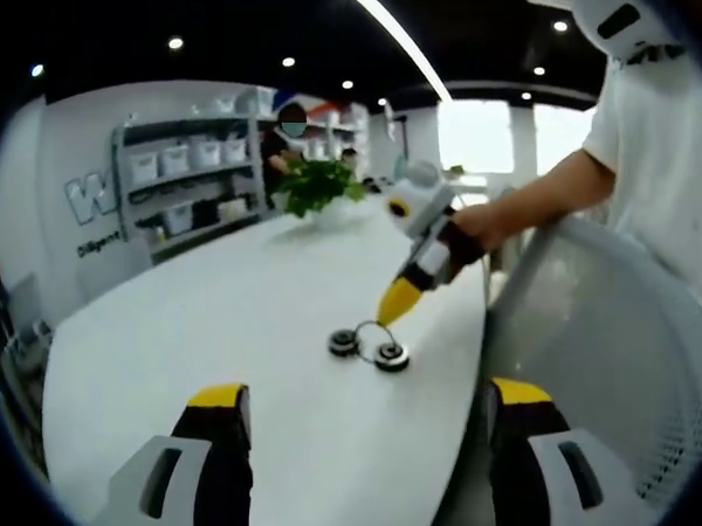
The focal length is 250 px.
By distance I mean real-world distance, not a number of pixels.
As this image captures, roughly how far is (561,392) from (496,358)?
128mm

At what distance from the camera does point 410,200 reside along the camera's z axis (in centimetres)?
26.7

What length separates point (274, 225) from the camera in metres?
1.244

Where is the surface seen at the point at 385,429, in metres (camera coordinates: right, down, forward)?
(0.031, 0.157, 0.195)

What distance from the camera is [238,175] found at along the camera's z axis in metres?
2.717

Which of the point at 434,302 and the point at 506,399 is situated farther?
the point at 434,302

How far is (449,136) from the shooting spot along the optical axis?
4479 millimetres

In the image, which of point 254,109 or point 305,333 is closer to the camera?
point 305,333

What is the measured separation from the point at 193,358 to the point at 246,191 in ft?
9.782

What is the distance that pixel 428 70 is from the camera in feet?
8.953

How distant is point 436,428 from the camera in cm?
18.5

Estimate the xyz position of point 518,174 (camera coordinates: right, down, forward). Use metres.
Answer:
(3.361, -1.827, 3.970)

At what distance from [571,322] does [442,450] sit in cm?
16.9

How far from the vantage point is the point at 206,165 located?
1868mm

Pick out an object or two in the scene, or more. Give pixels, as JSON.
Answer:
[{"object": "ring", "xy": [365, 330]}]

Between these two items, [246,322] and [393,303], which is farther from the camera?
[246,322]

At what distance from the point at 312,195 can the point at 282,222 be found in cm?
44.4

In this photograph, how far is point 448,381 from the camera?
0.238 metres
